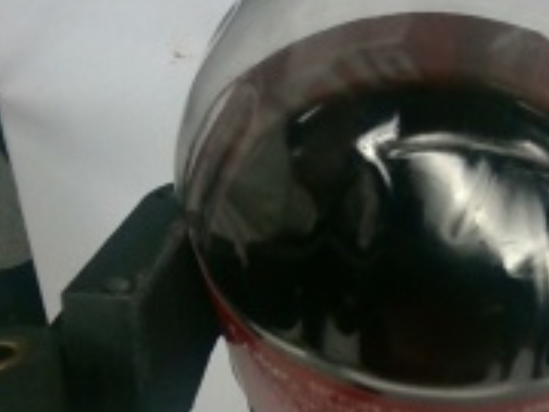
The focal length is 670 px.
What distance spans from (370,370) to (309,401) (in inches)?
0.42

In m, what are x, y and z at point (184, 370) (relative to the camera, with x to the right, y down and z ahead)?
(-0.011, 0.021, 0.087)

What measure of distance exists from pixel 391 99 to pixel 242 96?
0.018 meters

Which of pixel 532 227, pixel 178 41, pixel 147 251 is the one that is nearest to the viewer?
pixel 532 227

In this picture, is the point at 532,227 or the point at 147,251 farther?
the point at 147,251

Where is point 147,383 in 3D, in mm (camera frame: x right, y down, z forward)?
(-13, 19, 76)

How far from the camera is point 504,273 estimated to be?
0.063 metres

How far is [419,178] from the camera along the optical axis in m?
0.064

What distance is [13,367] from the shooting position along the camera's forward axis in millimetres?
71

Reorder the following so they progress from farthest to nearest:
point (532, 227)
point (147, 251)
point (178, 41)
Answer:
1. point (178, 41)
2. point (147, 251)
3. point (532, 227)

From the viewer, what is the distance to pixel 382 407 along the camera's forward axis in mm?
70

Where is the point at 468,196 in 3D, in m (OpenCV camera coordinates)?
(0.019, -0.001, 0.063)

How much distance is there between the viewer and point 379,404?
7.0 centimetres

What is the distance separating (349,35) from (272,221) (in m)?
0.021

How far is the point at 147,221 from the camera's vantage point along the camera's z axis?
0.300 ft

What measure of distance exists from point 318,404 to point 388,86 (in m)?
0.036

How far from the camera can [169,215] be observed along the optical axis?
9.3 centimetres

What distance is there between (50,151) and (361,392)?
25.0cm

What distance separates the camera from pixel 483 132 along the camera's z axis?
6.3 centimetres

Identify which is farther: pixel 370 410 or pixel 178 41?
pixel 178 41

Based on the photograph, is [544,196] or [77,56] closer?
[544,196]

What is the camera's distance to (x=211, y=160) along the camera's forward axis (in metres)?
0.076

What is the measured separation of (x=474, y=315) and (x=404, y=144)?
18 mm
